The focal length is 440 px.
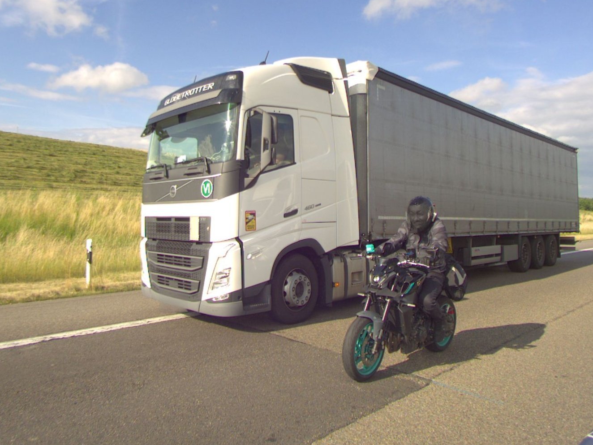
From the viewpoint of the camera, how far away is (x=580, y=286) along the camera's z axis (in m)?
10.4

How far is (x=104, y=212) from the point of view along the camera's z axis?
21500 mm

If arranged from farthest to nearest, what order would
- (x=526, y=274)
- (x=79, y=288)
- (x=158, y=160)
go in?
1. (x=526, y=274)
2. (x=79, y=288)
3. (x=158, y=160)

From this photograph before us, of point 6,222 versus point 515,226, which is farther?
point 6,222

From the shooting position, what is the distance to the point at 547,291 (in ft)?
31.1

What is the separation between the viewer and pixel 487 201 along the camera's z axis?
11054mm

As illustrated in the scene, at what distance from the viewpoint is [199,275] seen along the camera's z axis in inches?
231

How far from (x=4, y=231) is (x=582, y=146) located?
21.9 m

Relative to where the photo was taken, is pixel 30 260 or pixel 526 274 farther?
pixel 526 274

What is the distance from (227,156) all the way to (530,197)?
34.8 ft

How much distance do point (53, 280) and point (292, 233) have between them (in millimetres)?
7281

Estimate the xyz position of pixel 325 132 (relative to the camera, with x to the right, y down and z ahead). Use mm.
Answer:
(410, -1297, 6727)

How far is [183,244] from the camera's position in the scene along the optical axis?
6.15 meters

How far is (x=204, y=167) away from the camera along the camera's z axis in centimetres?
585

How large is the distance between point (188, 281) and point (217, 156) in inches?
70.0

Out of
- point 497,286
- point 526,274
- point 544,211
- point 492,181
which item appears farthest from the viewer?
point 544,211

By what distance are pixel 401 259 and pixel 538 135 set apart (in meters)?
11.5

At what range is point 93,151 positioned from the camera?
5685 centimetres

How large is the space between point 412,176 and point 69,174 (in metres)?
34.6

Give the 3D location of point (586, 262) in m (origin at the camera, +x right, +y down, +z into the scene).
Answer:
(9.41, 1.26, 15.81)

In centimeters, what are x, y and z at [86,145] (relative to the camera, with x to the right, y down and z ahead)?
(-3290, -1162, 6631)

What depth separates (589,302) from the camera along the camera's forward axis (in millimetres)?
8468
